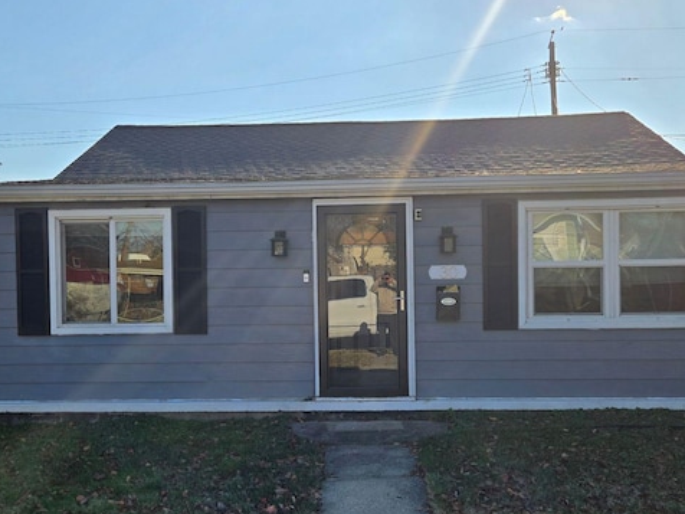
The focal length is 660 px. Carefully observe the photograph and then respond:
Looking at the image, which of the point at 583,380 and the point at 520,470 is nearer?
the point at 520,470

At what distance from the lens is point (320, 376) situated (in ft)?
21.5

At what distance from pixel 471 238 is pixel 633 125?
4.00 meters

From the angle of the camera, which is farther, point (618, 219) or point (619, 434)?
point (618, 219)

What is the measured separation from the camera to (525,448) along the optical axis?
5.15 meters

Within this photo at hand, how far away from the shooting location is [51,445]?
5594mm

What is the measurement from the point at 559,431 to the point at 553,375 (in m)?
0.93

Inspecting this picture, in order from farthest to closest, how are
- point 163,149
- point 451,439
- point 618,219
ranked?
point 163,149 → point 618,219 → point 451,439

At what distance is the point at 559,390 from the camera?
6472mm

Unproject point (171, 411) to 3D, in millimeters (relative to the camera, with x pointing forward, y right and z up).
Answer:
(6449, -1692, -1528)

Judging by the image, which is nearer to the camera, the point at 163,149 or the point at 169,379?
the point at 169,379

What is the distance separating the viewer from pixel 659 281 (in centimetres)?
648

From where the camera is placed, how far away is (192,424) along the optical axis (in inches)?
245

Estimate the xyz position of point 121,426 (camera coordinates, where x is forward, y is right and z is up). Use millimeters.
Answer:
(6066, -2064, -1587)

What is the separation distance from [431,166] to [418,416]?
8.95ft

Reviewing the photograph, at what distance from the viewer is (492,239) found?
648 cm

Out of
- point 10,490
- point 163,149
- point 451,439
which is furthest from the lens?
point 163,149

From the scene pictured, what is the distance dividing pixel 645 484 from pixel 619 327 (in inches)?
94.1

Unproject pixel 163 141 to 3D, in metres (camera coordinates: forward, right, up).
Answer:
(9.55, -2.58, 1.65)

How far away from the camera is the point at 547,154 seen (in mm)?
7646

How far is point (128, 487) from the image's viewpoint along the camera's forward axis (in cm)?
445

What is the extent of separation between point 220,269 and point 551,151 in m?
4.10

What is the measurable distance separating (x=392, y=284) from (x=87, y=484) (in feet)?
11.0
